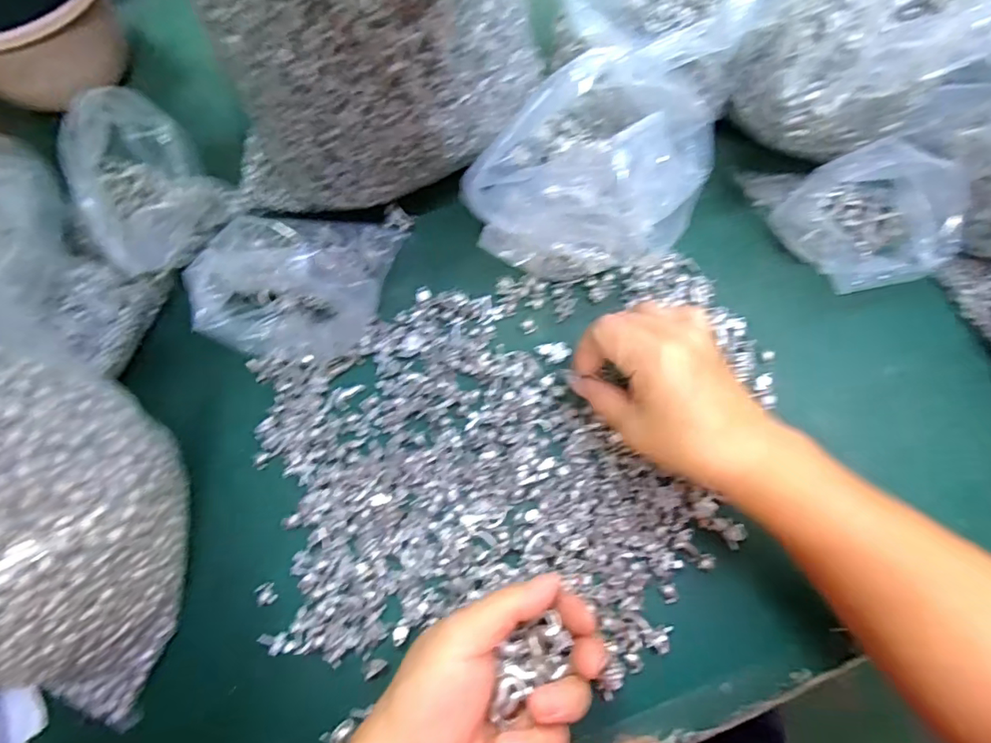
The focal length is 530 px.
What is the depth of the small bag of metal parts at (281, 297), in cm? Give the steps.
Endpoints: (182, 280), (381, 295)
Real size ~ 14.1 cm
Apparent size = sqrt((381 - 182)**2 + (295 - 280)**2) = 200 px
Distance from the camera = focal length * real size / apparent size = 530 * 14.1 / 200 = 37.4 cm
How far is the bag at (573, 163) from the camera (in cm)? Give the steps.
Endpoints: (678, 79), (514, 267)
Real size ~ 17.7 cm
Apparent size = sqrt((678 - 514)**2 + (267 - 79)**2) = 249 px
Distance from the camera = focal length * real size / apparent size = 530 * 17.7 / 249 = 37.7 cm
